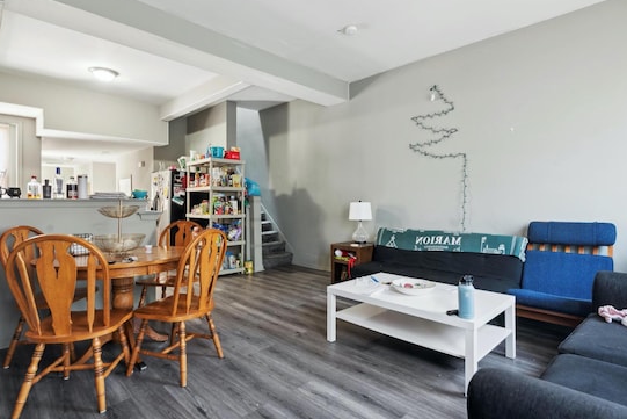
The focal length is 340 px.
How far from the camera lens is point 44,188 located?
290 centimetres

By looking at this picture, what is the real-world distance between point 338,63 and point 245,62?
3.91ft

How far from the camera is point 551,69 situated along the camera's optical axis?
317 cm

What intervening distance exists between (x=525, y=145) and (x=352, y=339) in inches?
98.4

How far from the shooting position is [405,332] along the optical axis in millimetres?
2333

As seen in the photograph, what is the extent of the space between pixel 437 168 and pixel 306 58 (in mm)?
2006

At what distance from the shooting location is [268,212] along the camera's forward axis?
6355 mm

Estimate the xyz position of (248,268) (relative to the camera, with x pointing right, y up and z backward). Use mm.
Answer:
(-968, -878, -5119)

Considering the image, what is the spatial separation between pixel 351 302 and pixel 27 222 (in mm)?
3007

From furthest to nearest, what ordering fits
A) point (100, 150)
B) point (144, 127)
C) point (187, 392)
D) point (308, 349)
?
1. point (100, 150)
2. point (144, 127)
3. point (308, 349)
4. point (187, 392)

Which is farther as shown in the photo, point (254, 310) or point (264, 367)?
point (254, 310)

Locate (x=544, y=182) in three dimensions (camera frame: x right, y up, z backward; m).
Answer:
(2.19, 0.26, -3.23)

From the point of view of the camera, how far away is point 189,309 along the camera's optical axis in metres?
2.15

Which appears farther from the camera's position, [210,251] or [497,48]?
[497,48]

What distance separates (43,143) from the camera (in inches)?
250

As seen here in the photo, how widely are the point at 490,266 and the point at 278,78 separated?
3.01 m

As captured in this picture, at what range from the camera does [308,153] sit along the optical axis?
5.46 m

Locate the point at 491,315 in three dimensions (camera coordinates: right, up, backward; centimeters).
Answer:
(109, -64, -209)

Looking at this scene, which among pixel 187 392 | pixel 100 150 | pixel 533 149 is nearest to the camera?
pixel 187 392

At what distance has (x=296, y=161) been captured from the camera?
5.67 m

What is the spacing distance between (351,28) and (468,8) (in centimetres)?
104

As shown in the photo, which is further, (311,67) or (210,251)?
(311,67)

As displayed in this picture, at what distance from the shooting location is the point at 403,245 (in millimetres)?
3946
